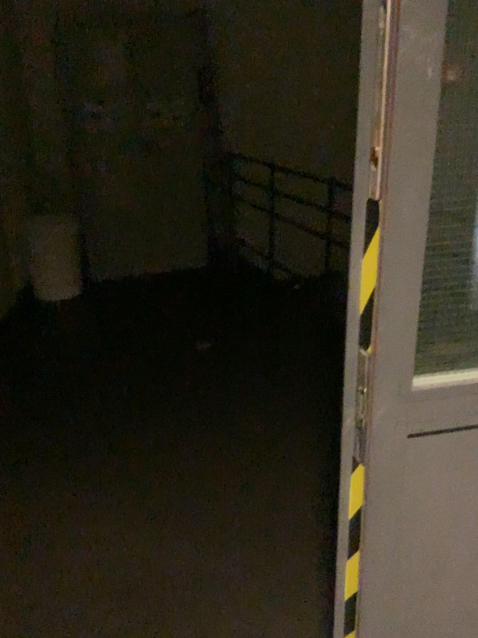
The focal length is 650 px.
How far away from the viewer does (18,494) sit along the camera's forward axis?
99.8 inches

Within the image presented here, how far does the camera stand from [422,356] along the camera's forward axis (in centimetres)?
102

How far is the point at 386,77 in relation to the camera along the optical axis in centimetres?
83

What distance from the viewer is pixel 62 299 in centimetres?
475

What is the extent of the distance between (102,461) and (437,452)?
196 centimetres

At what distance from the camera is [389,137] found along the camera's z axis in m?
0.86

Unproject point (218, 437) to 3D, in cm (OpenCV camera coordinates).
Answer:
(-9, 53, 291)

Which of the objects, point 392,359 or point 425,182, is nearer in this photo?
point 425,182

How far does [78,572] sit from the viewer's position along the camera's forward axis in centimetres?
212

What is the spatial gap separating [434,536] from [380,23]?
0.83m

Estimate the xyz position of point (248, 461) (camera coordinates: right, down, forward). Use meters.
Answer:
(0.04, 0.60, 2.72)

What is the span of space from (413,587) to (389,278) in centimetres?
59

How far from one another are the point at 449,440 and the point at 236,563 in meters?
1.29

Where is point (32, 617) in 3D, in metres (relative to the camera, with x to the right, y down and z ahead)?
(-0.62, 0.89, 1.94)

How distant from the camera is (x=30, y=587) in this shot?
2.06m

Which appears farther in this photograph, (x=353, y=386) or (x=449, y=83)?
(x=353, y=386)

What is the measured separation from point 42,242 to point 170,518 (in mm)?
2870

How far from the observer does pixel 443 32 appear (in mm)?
845

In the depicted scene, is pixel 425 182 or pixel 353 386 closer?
pixel 425 182

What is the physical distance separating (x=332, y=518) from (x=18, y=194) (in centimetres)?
443

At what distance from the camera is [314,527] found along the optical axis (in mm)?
2347
